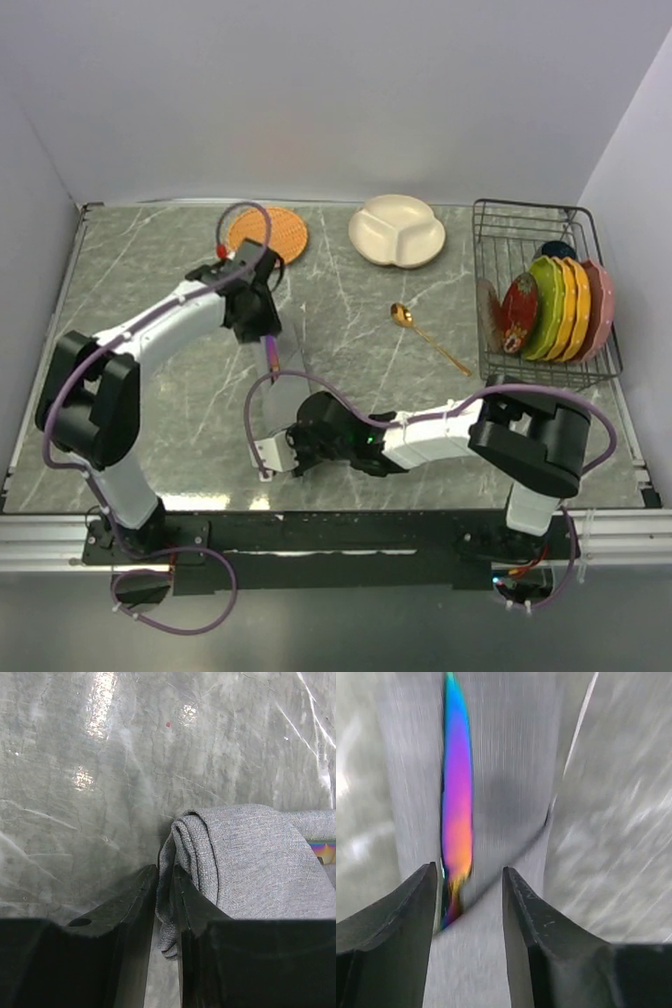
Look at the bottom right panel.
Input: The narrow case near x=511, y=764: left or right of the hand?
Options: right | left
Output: right
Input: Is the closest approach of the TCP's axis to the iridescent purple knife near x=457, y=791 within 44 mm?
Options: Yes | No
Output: Yes
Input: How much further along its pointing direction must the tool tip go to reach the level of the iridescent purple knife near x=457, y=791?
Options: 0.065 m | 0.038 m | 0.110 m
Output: 0.065 m
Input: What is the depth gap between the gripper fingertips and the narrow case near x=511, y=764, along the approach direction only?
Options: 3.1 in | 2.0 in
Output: 3.1 in
